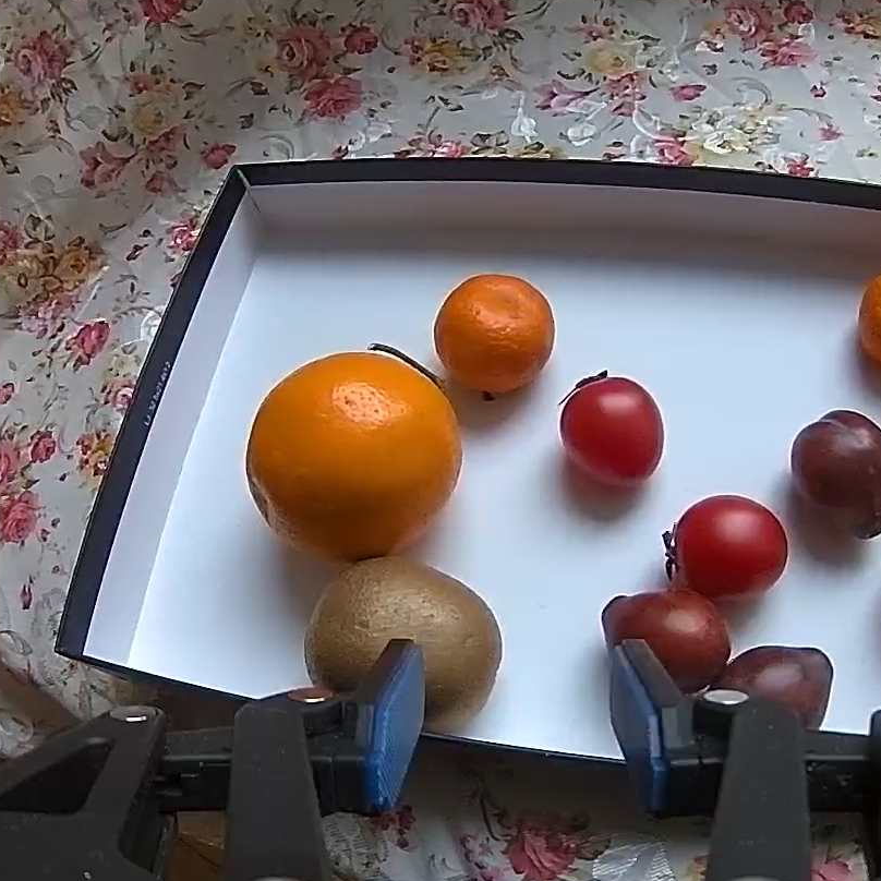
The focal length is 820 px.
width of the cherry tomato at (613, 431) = 3 cm
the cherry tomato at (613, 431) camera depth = 25 cm
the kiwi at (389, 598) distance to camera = 22 cm
